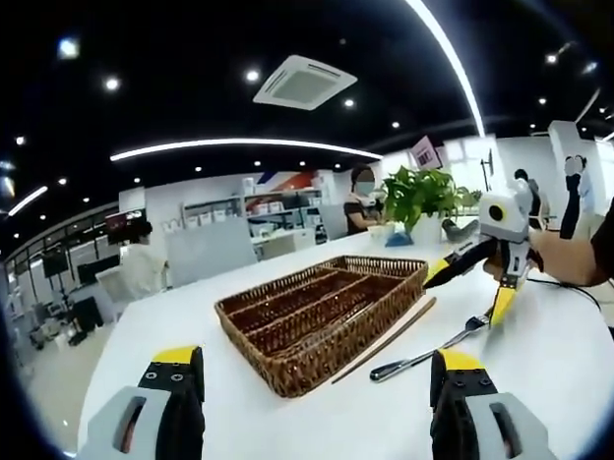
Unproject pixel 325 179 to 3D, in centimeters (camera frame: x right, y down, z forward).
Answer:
(47.6, -136.4, 545.1)

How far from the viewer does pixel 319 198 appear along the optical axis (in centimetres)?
536.4

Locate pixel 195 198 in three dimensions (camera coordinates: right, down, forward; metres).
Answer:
(-2.469, -0.755, 4.095)

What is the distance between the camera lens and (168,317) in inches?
16.46

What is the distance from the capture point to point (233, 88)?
6.613 feet

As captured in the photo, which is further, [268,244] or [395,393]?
[268,244]

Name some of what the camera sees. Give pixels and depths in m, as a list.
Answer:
- metal fork (426, 353): 0.171 m
- potted green plant (421, 193): 0.645 m
- white table (288, 419): 0.126 m
- brown chopstick (388, 340): 0.221 m
- brown wicker tray (323, 313): 0.292 m

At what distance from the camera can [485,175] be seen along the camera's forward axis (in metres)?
2.030

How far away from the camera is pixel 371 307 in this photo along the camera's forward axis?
0.751 ft

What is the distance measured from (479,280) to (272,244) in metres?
3.129

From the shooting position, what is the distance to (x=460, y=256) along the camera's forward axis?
0.712ft

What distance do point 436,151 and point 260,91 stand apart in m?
1.956

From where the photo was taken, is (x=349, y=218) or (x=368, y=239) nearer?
(x=368, y=239)

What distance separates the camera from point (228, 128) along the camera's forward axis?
295.2 centimetres

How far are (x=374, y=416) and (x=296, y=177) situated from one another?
539.2 cm

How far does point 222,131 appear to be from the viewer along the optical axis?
297.5 centimetres

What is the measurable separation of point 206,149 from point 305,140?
6.637ft

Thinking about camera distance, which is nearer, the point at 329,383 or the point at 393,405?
the point at 393,405
